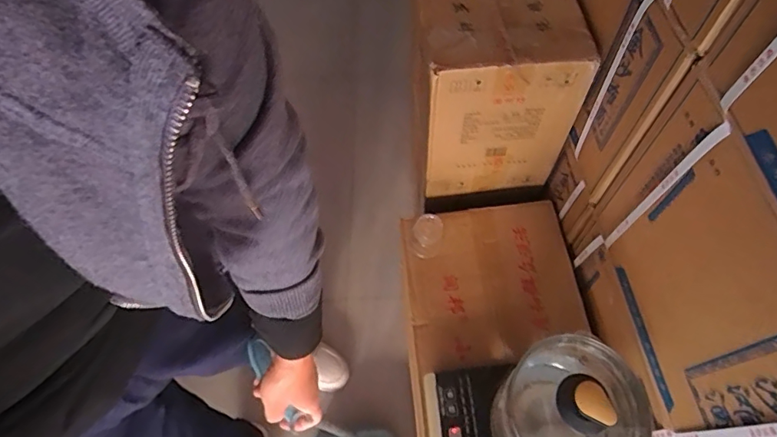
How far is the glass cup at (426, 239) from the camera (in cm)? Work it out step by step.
Endpoints: (426, 213), (426, 258)
True size: about 7.5 cm
Size in the image = 258 - 213 = 45 px
Focal length: about 470 px
Distance = focal length * true size / size in the image = 470 * 7.5 / 45 = 78.3 cm
